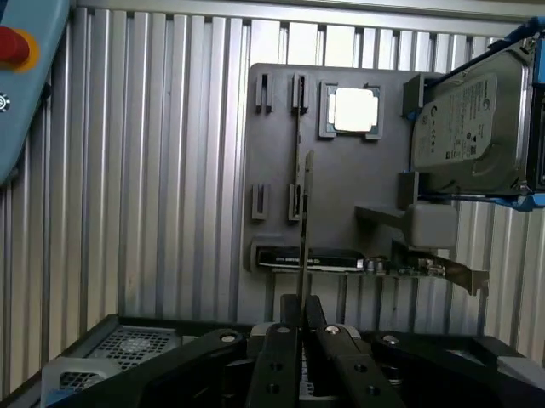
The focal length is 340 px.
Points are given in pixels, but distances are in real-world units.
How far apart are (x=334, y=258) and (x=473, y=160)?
5.15 inches

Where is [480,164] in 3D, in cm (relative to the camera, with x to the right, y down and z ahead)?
(15.3, -3.2, 24.3)

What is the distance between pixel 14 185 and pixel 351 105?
0.357 m

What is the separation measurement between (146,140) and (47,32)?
0.124 meters

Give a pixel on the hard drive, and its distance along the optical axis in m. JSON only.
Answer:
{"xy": [463, 128], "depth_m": 0.262}

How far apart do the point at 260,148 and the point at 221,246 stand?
0.364 ft

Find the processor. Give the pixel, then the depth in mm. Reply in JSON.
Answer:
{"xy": [354, 108], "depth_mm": 334}

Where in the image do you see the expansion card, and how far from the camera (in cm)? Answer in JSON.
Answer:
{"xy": [374, 264], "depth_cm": 29.1}

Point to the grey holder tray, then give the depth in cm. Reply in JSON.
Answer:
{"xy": [341, 179], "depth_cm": 35.1}

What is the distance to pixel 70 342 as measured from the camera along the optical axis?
1.164ft

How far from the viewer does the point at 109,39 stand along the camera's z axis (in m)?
0.344

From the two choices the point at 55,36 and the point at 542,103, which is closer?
the point at 542,103

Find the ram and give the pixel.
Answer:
(303, 246)

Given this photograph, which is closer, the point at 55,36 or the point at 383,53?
the point at 55,36

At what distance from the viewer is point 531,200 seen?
0.198 m

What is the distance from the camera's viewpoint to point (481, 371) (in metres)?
0.084

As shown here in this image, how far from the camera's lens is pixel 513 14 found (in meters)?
0.355

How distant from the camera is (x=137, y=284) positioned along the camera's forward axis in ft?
1.166

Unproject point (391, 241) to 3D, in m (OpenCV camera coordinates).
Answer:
(0.127, 0.036, 0.357)

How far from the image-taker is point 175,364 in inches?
3.46

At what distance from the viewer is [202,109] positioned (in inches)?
13.82

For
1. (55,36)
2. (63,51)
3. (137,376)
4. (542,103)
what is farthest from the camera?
(63,51)
